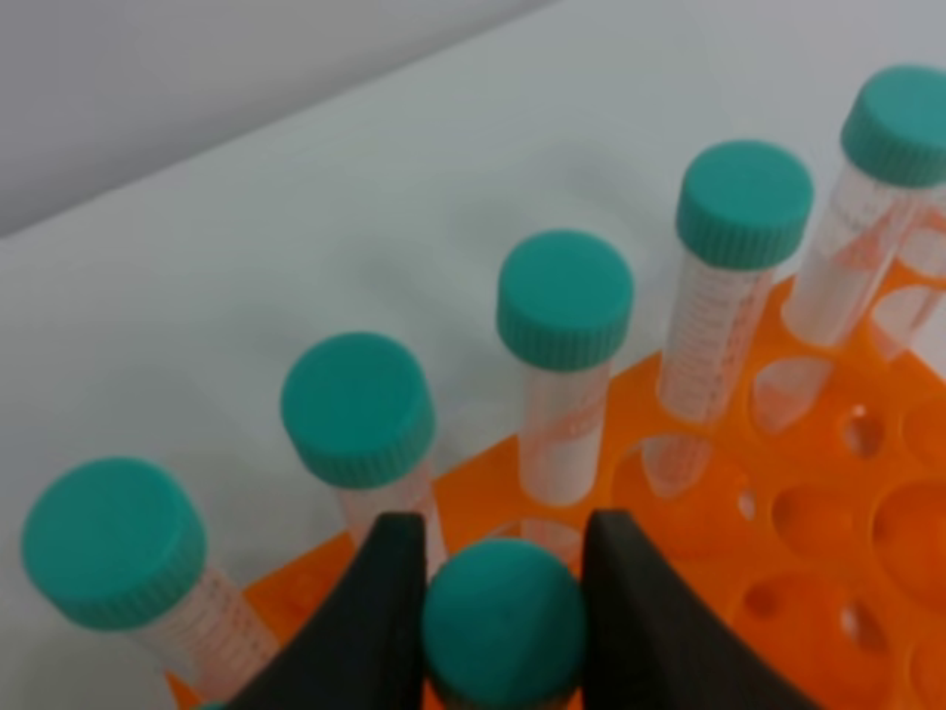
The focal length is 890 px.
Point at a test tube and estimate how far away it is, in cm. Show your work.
Location: (503, 630)
Endpoints: (422, 624), (586, 624)
Apparent size = 586 - 422 = 164 px
True size: about 1.9 cm
Depth = focal length * true size / apparent size = 890 * 1.9 / 164 = 10.3 cm
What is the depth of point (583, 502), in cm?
18.5
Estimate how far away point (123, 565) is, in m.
0.112
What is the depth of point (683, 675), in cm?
8.2
